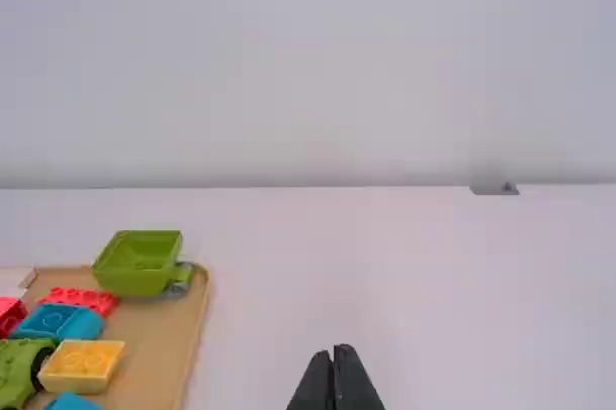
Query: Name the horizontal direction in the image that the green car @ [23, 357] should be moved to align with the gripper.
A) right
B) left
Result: A
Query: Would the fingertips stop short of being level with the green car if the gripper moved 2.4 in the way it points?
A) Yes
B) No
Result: A
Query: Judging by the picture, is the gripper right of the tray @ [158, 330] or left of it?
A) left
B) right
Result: B
